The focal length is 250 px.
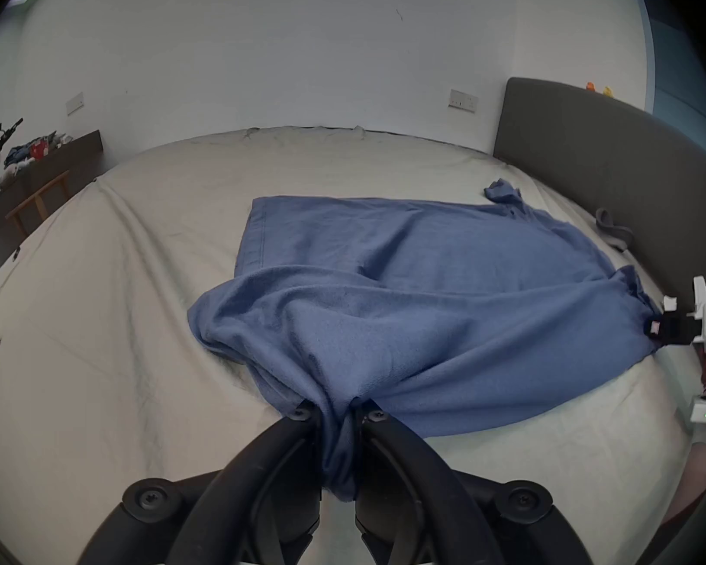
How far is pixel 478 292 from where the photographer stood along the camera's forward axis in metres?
0.229

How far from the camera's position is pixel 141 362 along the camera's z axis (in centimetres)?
13.9

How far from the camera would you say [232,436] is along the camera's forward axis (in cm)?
11.8

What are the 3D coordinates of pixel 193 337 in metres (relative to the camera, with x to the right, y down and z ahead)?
(-0.126, 0.043, 0.165)

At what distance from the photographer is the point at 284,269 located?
202mm

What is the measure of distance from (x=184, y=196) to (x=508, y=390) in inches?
20.95

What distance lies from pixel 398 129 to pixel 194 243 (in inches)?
46.95

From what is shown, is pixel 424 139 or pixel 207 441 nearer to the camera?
pixel 207 441

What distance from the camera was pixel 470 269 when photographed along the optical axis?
260 millimetres

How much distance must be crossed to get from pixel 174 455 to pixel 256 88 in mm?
1304

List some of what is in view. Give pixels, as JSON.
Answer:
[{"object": "cloth", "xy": [338, 445]}]

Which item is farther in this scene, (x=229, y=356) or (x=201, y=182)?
(x=201, y=182)

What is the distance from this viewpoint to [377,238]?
0.277 meters

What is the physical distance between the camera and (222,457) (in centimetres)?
10.7

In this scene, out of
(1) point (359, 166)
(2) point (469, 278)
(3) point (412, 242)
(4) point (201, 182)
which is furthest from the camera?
(1) point (359, 166)

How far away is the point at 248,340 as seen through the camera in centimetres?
13.4

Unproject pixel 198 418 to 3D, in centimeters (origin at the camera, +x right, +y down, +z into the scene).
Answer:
(-9.9, 8.7, 12.1)

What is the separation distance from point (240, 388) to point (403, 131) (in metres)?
1.330
